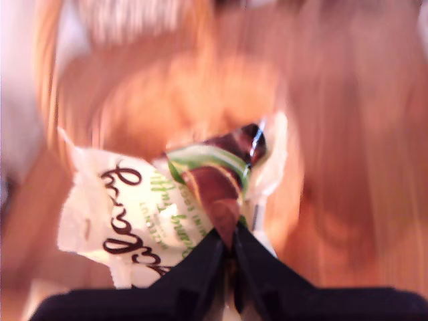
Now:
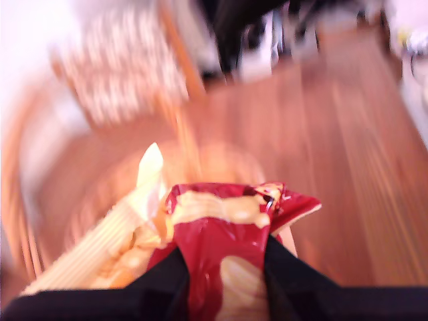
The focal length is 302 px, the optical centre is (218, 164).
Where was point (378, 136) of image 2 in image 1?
[391, 73]
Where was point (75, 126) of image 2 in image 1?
[74, 47]
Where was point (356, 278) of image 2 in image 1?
[352, 202]
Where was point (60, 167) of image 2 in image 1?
[60, 87]
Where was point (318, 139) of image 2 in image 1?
[331, 72]
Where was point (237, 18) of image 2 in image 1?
moved
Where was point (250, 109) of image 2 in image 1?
[262, 37]
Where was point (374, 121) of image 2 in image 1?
[389, 57]
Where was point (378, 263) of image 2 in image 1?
[374, 190]
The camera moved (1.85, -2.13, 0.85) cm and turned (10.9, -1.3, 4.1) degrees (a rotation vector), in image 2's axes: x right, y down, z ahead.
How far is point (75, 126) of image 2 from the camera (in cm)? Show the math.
Same point in image 1: (74, 47)
Lens distortion: small
Corrected for the turn = (74, 47) rotated by (-10.9, 1.3, -4.1) degrees = (84, 120)
Disparity in x = 84 − 75 = 9 px, too small to triangulate
Depth by eye ≈ 79.2 cm
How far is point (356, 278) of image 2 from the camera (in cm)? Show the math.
Same point in image 1: (352, 202)
Lens distortion: small
Corrected for the turn = (352, 202) rotated by (-10.9, 1.3, -4.1) degrees = (371, 253)
Disparity in y = 253 − 278 = -25 px
Pixels from centre = 253 − 164 = 89 px
Depth = (focal length × move down − pixels from centre × move ahead) ÷ disparity = (302 × (-2.13) − 89 × 0.85) ÷ (-25) = (-643.26 − 75.65) ÷ (-25) = -718.91 ÷ (-25) = 28.8 cm
